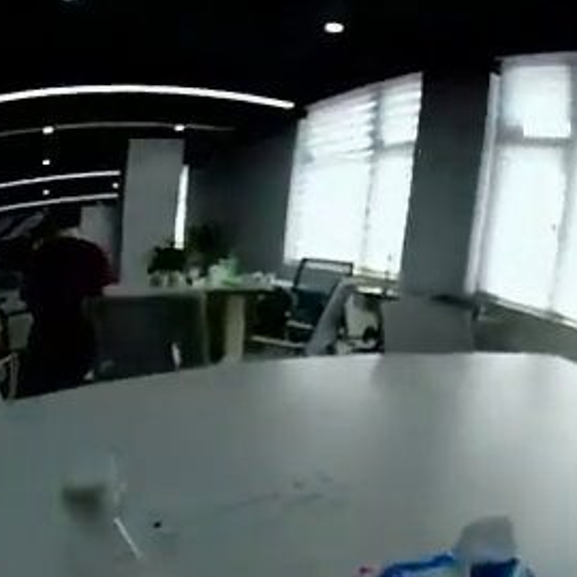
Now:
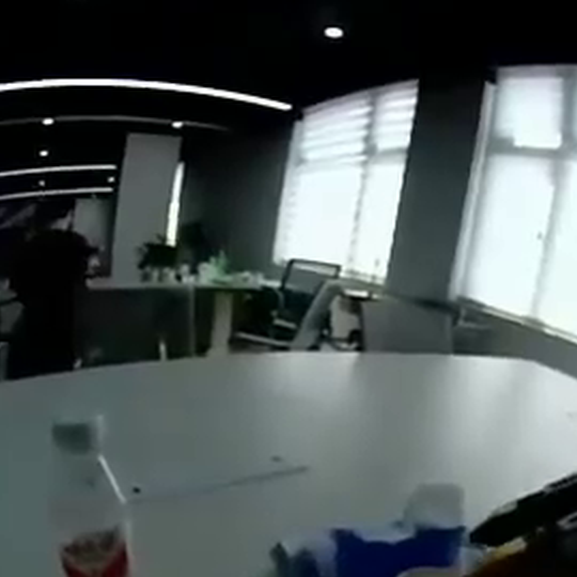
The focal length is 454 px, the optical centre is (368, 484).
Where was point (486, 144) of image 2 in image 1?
[494, 135]
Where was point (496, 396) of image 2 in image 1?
[533, 402]
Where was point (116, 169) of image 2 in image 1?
[120, 175]
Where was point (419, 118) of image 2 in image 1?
[425, 112]
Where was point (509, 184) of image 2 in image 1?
[520, 176]
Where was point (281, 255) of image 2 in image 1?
[291, 254]
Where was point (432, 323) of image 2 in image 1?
[452, 320]
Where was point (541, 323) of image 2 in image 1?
[561, 316]
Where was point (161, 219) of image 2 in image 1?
[168, 222]
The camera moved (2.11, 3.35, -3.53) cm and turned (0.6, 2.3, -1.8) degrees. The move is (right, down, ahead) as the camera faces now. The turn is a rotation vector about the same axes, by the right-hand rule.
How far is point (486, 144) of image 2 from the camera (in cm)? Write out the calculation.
In image 1: (494, 135)
Lens distortion: too large to triangulate
Depth ≈ 236.8 cm
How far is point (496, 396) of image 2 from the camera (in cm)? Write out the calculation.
In image 1: (533, 402)
Lens distortion: too large to triangulate
Depth ≈ 95.0 cm
